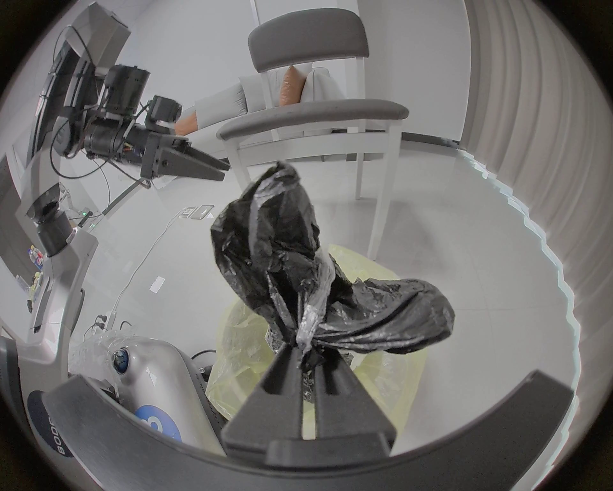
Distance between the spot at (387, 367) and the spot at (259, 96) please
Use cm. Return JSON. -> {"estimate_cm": 200.6}
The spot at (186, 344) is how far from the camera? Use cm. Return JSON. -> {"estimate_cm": 41.1}
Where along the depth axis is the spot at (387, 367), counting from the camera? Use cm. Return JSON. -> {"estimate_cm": 15.3}
